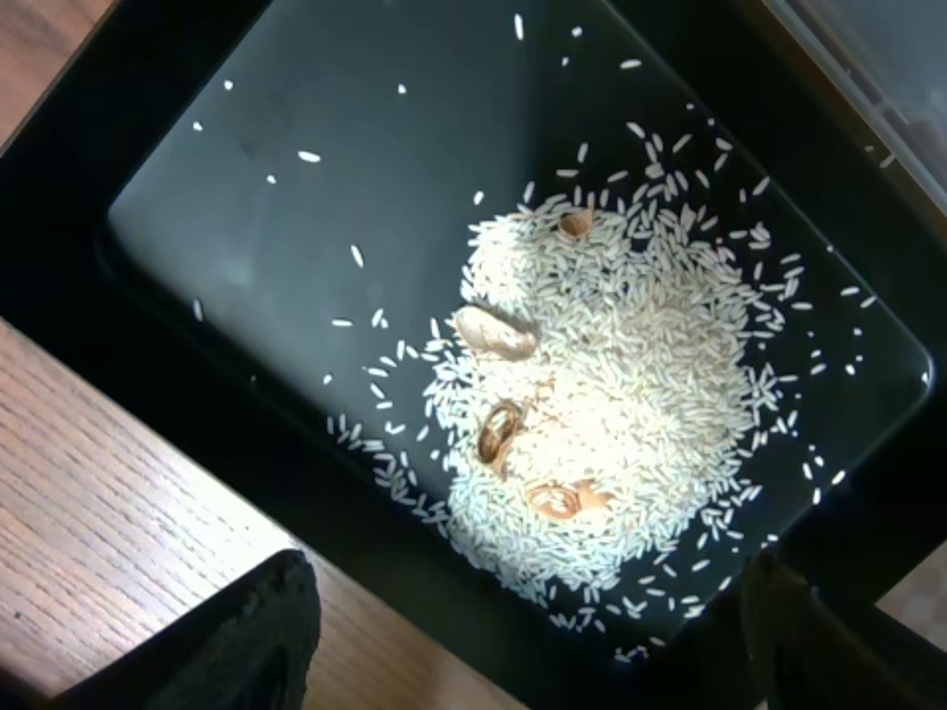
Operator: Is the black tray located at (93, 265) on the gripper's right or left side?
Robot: Left
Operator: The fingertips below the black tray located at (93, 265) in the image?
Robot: Yes
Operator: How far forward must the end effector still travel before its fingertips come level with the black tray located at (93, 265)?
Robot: Approximately 120 mm
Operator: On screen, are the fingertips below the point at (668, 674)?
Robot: No
